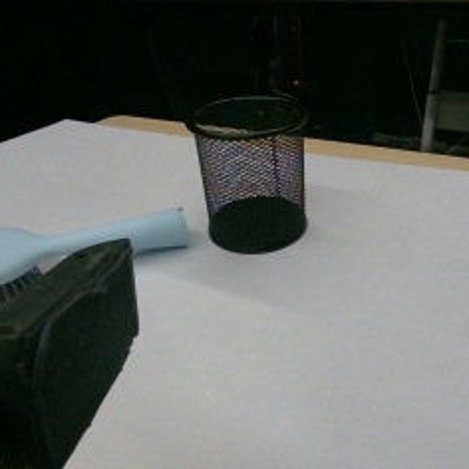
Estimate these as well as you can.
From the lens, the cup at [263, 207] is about 31.7cm away.
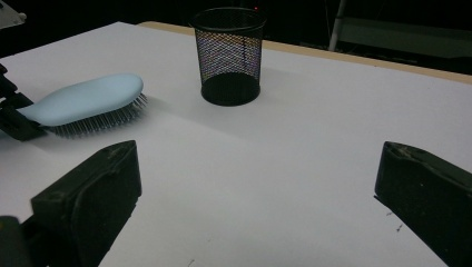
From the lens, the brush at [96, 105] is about 26.4cm away.
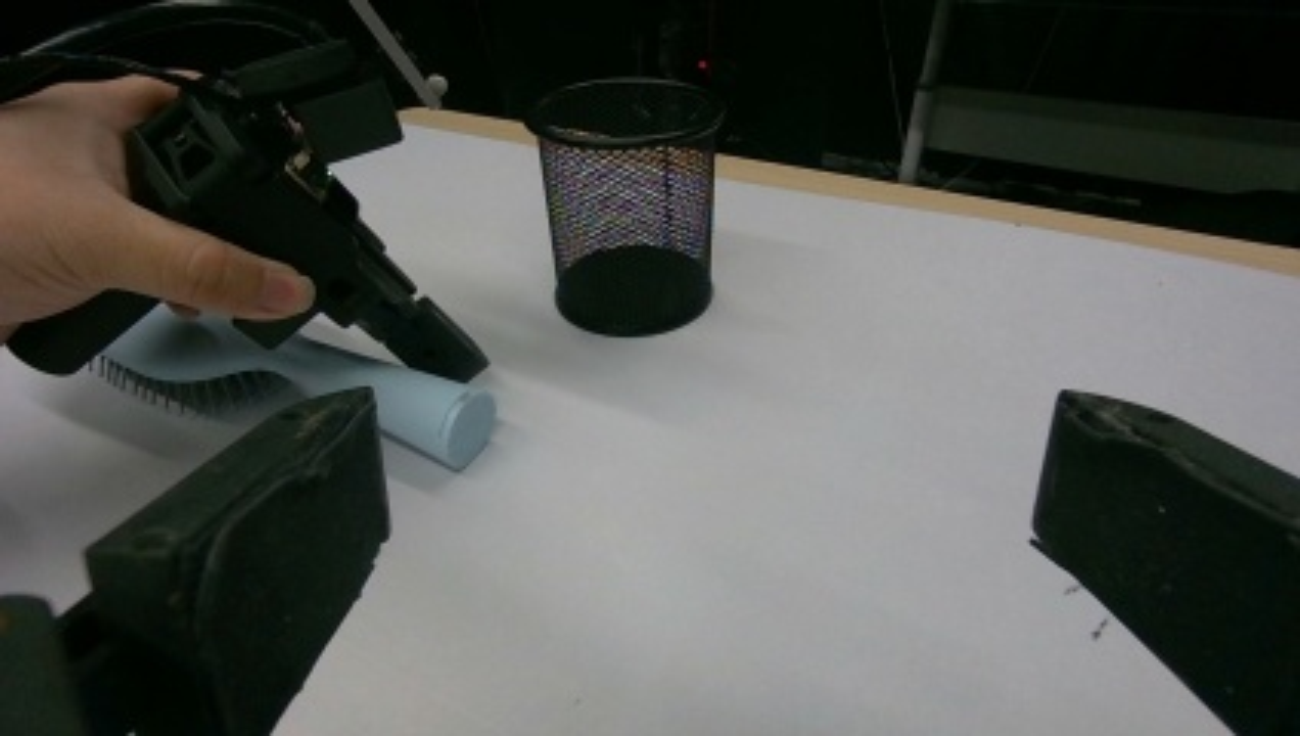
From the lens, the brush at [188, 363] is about 26.5cm away.
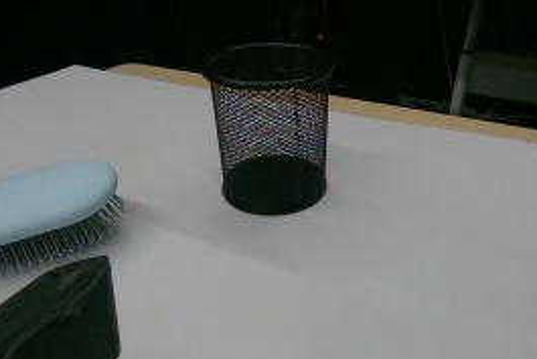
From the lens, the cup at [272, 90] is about 26.3cm away.
